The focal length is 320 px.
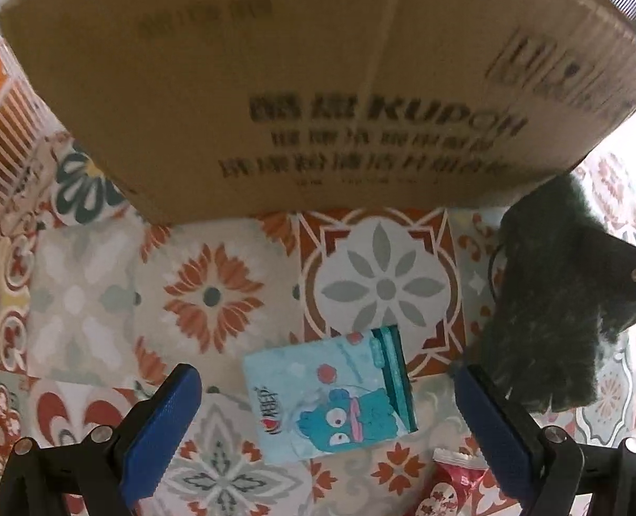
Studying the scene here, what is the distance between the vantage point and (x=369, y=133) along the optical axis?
0.363 feet

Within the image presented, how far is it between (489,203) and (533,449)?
0.161 meters

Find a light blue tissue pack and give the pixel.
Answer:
(332, 401)

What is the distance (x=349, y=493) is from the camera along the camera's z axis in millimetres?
136

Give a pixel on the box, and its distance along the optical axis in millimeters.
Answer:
[332, 68], 79 millimeters

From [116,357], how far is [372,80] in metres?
0.178

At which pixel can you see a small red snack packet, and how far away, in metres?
(437, 506), 0.119 metres

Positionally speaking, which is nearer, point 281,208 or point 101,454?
point 101,454

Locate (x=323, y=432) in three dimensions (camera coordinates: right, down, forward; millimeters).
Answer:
(2, 73, 122)

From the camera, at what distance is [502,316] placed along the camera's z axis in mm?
152

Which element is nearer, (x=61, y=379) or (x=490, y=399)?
(x=490, y=399)

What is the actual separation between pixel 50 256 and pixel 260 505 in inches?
7.93

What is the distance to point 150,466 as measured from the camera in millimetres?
65

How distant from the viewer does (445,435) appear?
0.148m

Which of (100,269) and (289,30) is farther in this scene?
(100,269)

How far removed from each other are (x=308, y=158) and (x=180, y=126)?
0.170ft

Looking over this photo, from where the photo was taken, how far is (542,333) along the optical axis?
118 millimetres

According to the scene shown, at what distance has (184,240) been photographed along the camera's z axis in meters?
0.172

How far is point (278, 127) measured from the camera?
10.3 centimetres

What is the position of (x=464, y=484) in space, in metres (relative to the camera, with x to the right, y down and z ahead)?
(0.075, 0.116, 0.124)
